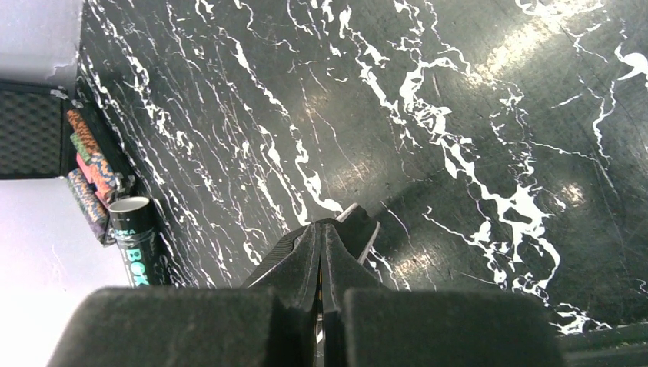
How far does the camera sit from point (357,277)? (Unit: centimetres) I'd say 8.5 centimetres.
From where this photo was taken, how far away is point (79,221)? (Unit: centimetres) About 85.8 centimetres from the camera.
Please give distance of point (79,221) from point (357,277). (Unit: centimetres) About 101.1 centimetres, straight-line.
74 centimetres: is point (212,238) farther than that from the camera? No
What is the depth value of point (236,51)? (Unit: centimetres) The camera is 35.7 centimetres from point (236,51).
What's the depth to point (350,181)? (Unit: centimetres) Its depth is about 30.9 centimetres.
